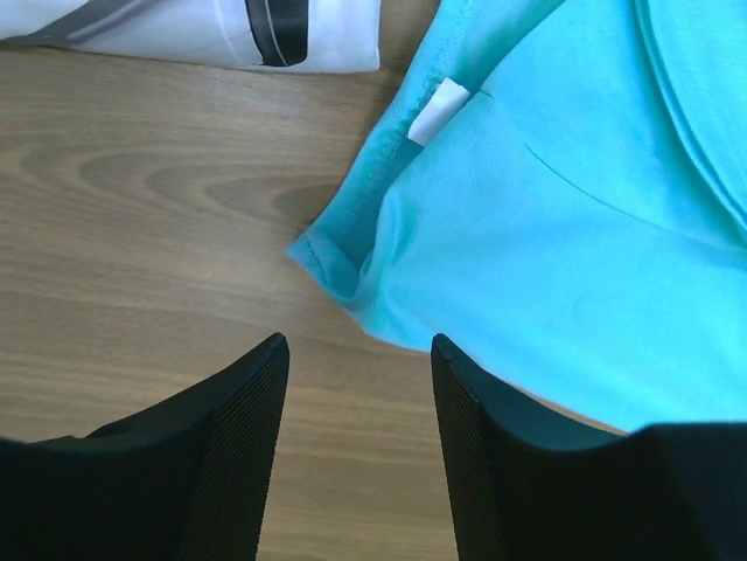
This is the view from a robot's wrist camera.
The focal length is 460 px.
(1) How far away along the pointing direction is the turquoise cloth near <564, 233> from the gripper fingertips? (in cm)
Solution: 6.2
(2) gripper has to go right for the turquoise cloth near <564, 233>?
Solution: yes
